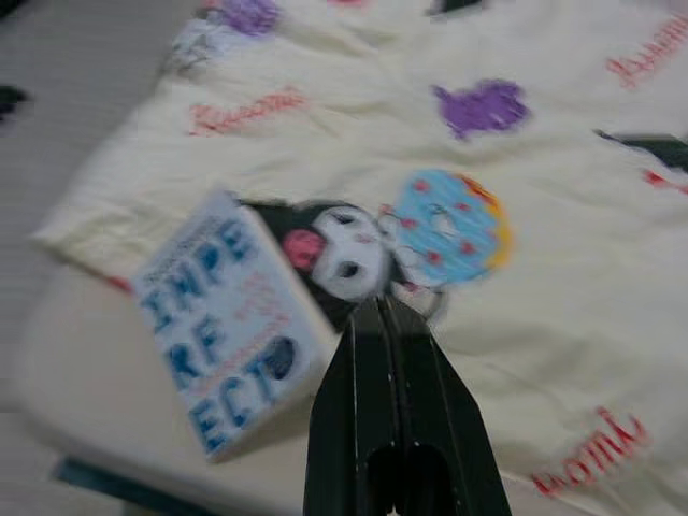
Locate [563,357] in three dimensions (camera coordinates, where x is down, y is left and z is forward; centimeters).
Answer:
(7.9, -17.0, 34.9)

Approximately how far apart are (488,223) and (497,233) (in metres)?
0.014

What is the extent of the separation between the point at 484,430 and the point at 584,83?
0.586 metres

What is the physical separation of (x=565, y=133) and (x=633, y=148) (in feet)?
0.229

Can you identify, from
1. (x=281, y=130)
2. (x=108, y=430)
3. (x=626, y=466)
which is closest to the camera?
(x=626, y=466)

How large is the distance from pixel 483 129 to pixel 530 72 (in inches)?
4.76

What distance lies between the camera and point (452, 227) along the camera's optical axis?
1.389ft

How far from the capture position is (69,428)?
0.374m

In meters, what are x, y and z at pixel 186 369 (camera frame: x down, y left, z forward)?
(0.100, 0.140, 0.395)

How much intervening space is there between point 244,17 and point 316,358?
501 mm

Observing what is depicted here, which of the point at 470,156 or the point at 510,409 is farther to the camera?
the point at 470,156

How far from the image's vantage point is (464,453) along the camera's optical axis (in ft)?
0.225

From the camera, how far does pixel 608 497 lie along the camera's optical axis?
0.341 m

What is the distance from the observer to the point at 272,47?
57.5 centimetres

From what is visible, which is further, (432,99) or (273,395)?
(432,99)

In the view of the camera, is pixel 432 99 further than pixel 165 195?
Yes

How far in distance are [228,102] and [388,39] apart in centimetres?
22.5

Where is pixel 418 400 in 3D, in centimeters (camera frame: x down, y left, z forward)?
(2.4, -1.2, 7.5)

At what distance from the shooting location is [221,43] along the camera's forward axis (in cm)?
58.1

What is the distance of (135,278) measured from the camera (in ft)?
1.458

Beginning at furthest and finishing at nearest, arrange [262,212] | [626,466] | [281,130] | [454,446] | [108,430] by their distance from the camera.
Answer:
1. [281,130]
2. [262,212]
3. [108,430]
4. [626,466]
5. [454,446]

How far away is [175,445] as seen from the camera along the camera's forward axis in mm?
373

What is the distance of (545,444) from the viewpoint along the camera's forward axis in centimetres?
34.1
